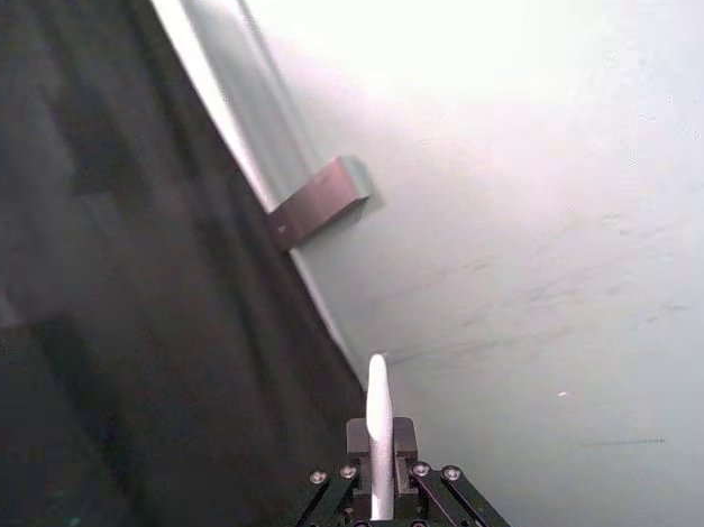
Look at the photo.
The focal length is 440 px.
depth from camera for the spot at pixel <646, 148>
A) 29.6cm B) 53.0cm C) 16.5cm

B) 53.0cm

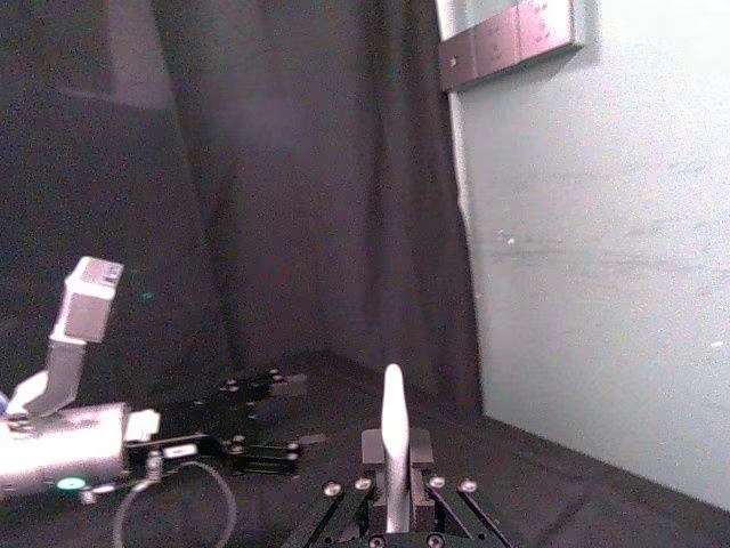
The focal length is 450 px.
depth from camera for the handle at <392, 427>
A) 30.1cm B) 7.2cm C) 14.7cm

C) 14.7cm

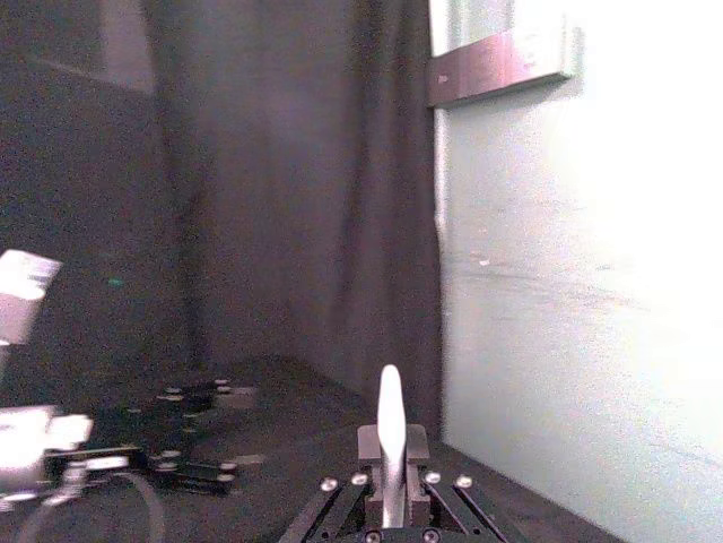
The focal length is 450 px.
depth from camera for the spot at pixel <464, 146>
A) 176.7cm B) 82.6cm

B) 82.6cm

